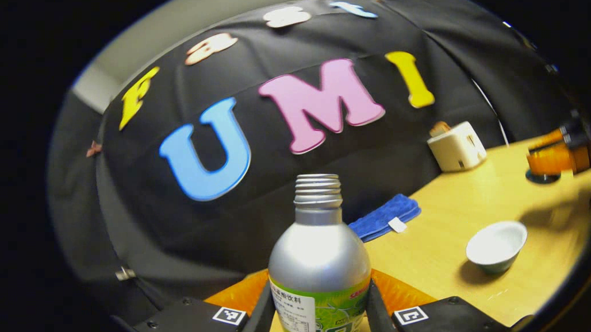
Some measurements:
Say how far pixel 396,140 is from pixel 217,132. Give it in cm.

roughly 61.5 centimetres

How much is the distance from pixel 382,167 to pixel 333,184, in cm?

roughly 56.0 centimetres

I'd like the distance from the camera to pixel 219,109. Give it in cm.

roughly 56.0 centimetres

